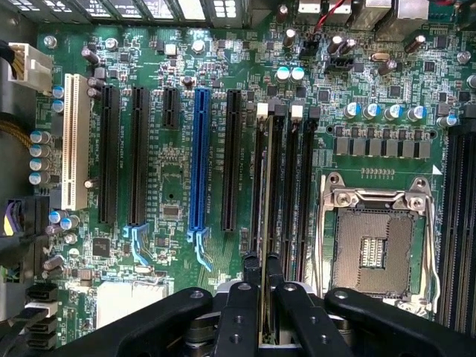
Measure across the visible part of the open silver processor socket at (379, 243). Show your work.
Physical size ≈ 7.7 cm
Opposite edges: (314, 240), (434, 246)
Apparent size = sqrt((434 - 314)^2 + (246 - 240)^2) = 120 px
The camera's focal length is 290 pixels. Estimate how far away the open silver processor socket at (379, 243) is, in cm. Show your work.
Distance = focal length * physical size / apparent size = 290 * 7.7 / 120 = 18.6 cm
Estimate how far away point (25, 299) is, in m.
0.199
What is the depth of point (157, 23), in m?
0.191
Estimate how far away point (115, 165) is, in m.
0.196
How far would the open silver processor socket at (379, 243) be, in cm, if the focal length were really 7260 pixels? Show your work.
Distance = focal length * physical size / apparent size = 7260 * 7.7 / 120 = 465.9 cm
